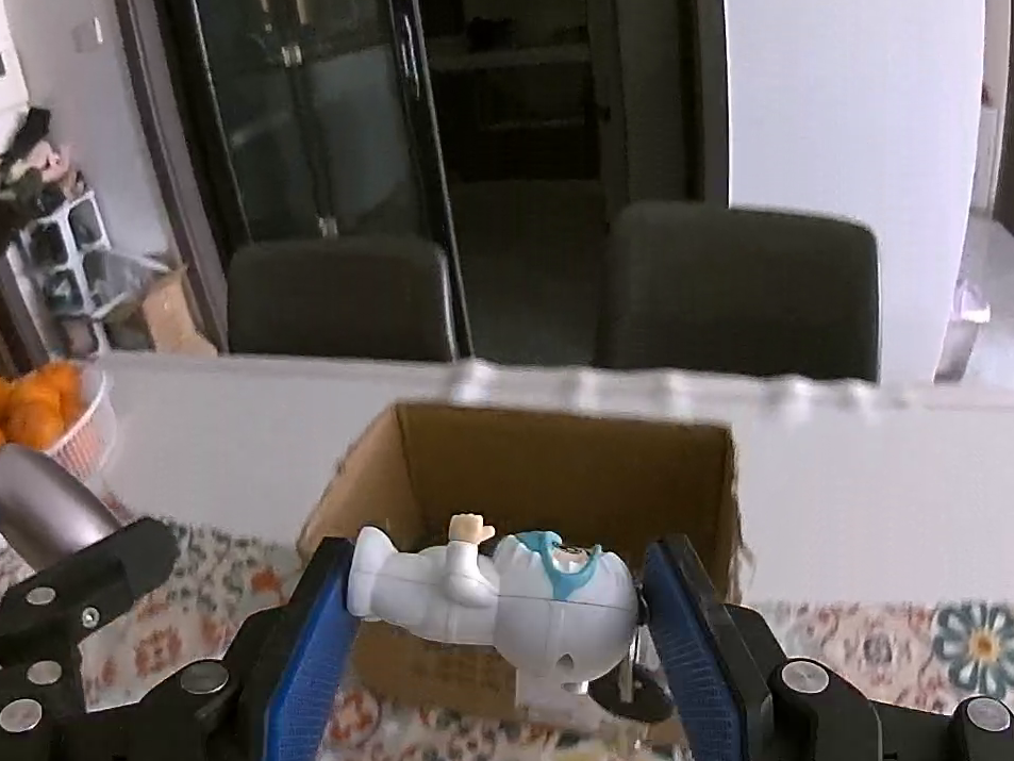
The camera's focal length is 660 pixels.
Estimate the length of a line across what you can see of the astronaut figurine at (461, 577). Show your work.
Actual size ≈ 4.8 cm
Edges: (357, 542), (632, 635)
Size in the image = √((632 - 357)² + (635 - 542)²) = 290 px
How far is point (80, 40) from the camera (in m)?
1.496
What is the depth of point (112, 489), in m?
0.649
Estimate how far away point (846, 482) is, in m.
0.532
